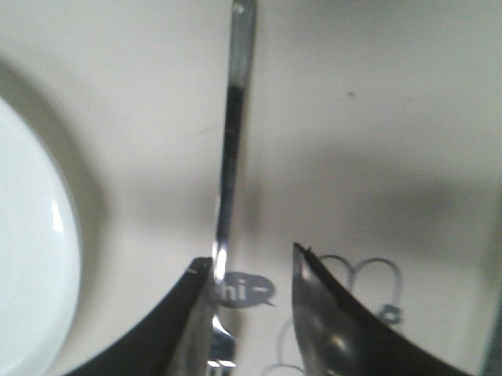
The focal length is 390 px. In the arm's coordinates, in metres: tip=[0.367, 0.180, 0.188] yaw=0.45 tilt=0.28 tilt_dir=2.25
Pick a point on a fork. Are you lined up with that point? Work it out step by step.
Fork: at (222, 352)
Spot straight below the gripper: (265, 235)
Offset right in the picture ≈ -0.022 m
Offset up in the picture ≈ -0.057 m
Picture right, in the arm's axes = (cos(yaw), sin(yaw)) = (cos(0.45), sin(0.45)) = (0.900, 0.435)
Picture up, in the arm's axes = (-sin(yaw), cos(yaw)) = (-0.435, 0.900)
Move = offset right × picture right + offset up × picture up = -0.022 × (0.900, 0.435) + (-0.057) × (-0.435, 0.900) = (0.005, -0.061) m
New position = tip + move = (0.367, 0.180) + (0.005, -0.061) = (0.372, 0.119) m
Distance to move = √(0.005² + (-0.061)²) = 0.061 m
Lined up (within 0.02 m)? 0.061 ≥ 0.02, so no
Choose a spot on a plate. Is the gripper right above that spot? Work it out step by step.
Plate: at (39, 236)
Spot straight below the gripper: (265, 235)
Offset right in the picture ≈ -0.099 m
Offset up in the picture ≈ 0.004 m
Picture right, in the arm's axes = (cos(yaw), sin(yaw)) = (cos(0.45), sin(0.45)) = (0.900, 0.435)
Picture up, in the arm's axes = (-sin(yaw), cos(yaw)) = (-0.435, 0.900)
Move = offset right × picture right + offset up × picture up = -0.099 × (0.900, 0.435) + 0.004 × (-0.435, 0.900) = (-0.091, -0.039) m
New position = tip + move = (0.367, 0.180) + (-0.091, -0.039) = (0.276, 0.141) m
Distance to move = √((-0.091)² + (-0.039)²) = 0.099 m
Lined up (within 0.02 m)? 0.099 ≥ 0.02, so no
